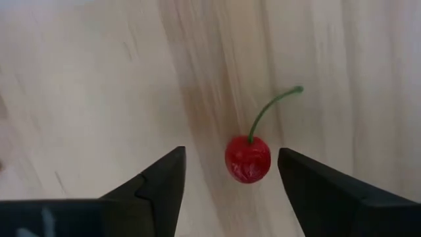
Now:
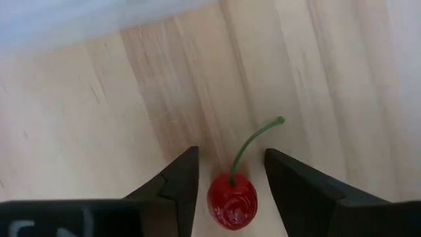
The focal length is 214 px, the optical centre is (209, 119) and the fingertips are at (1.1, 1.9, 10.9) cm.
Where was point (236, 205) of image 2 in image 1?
[252, 160]
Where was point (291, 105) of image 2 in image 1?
[310, 75]
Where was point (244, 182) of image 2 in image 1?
[260, 142]
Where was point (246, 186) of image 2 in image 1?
[261, 147]
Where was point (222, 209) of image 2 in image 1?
[239, 163]
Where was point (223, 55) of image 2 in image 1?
[252, 21]
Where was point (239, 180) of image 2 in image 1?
[256, 140]
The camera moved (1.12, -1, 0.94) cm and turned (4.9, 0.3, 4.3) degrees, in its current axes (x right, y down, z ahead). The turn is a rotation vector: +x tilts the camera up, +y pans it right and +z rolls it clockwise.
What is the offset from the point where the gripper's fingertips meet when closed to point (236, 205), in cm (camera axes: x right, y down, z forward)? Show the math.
Match in image 1: (252, 160)
Lens distortion: small
With the camera's turn undone = (252, 160) rotated by (-4.9, -0.3, -4.3) degrees = (255, 176)
Parallax in y = 176 - 205 = -29 px
Pixels from centre = 176 - 119 = 57 px
Depth = (focal length * move down - pixels from centre * move ahead) / parallax = (214 * (-1) - 57 * 0.94) / (-29) = (-214 - 53.58) / (-29) = -267.58 / (-29) = 9.2 cm
Right of the camera = (x - centre x) * depth / focal length = (236 - 209) * 9.2 / 214 = 1.2 cm
Down from the camera = (y - centre y) * depth / focal length = (205 - 119) * 9.2 / 214 = 3.7 cm
From the fingertips = (right, down, depth) - fingertips = (1.2, 3.7, 9.2) - (1.1, 1.9, 10.9) = (0.1, 1.8, -1.7) cm
Between the fingers? maybe
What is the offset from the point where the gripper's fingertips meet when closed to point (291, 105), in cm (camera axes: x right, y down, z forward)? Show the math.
Match in image 1: (310, 75)
Lens distortion: small
With the camera's turn undone = (310, 75) rotated by (-4.9, -0.3, -4.3) degrees = (304, 87)
Parallax in y = 87 - 105 = -18 px
Pixels from centre = 87 - 119 = -32 px
Depth = (focal length * move down - pixels from centre * move ahead) / parallax = (214 * (-1) - (-32) * 0.94) / (-18) = (-214 - (-30.08)) / (-18) = -183.92 / (-18) = 10.2 cm
Right of the camera = (x - centre x) * depth / focal length = (291 - 209) * 10.2 / 214 = 3.9 cm
Down from the camera = (y - centre y) * depth / focal length = (105 - 119) * 10.2 / 214 = -0.7 cm
From the fingertips = (right, down, depth) - fingertips = (3.9, -0.7, 10.2) - (1.1, 1.9, 10.9) = (2.8, -2.6, -0.7) cm
Between the fingers? no
